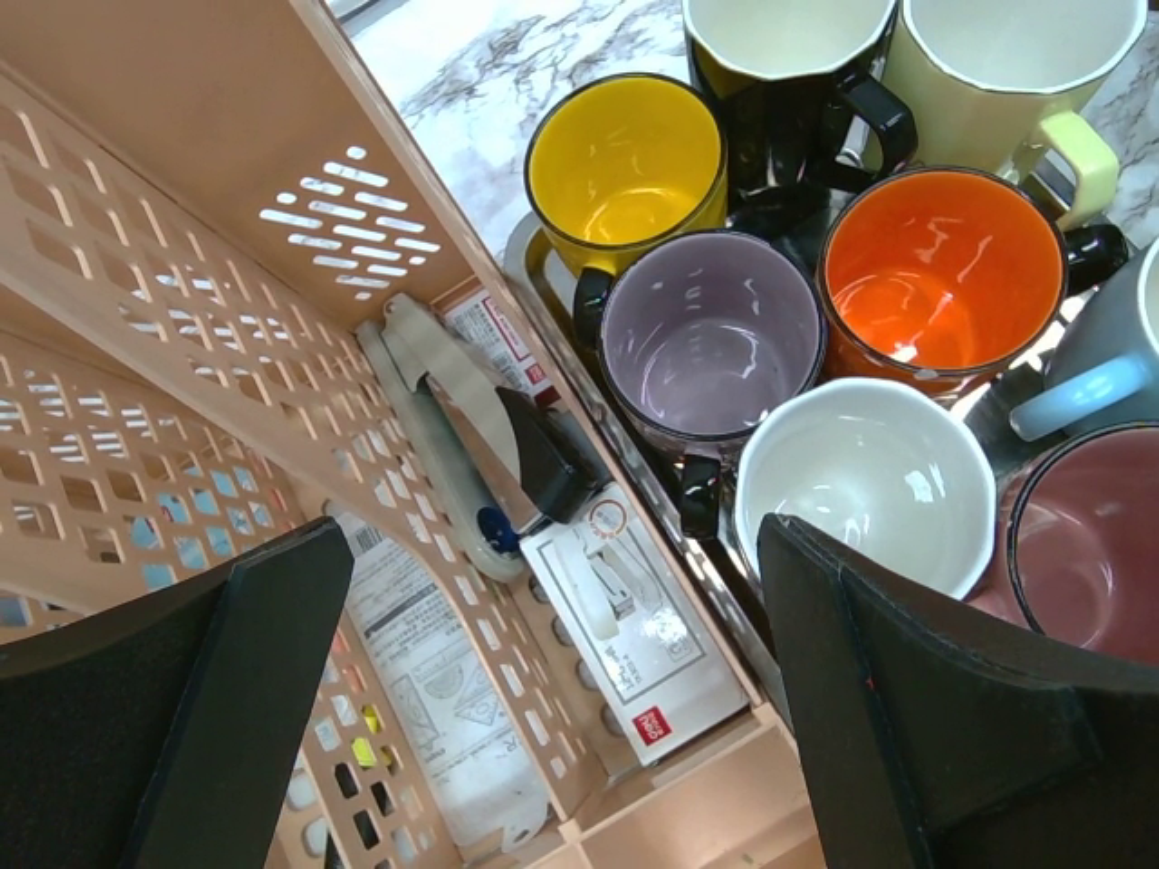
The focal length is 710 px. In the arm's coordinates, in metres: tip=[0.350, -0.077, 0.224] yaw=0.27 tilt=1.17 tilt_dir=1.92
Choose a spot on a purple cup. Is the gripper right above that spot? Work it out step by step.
Purple cup: at (714, 321)
Going straight down, the gripper lands at: (641, 593)
Offset right in the image ≈ 0.038 m
Offset up in the image ≈ 0.132 m
Image right, in the arm's axes = (cos(yaw), sin(yaw)) = (cos(0.27), sin(0.27)) = (0.964, 0.267)
Image up, in the arm's axes = (-sin(yaw), cos(yaw)) = (-0.267, 0.964)
Move = offset right × image right + offset up × image up = 0.038 × (0.964, 0.267) + 0.132 × (-0.267, 0.964) = (0.001, 0.137) m
New position = tip + move = (0.350, -0.077) + (0.001, 0.137) = (0.351, 0.060) m
Distance to move = √(0.001² + 0.137²) = 0.137 m
Lined up (within 0.02 m)? 0.137 ≥ 0.02, so no
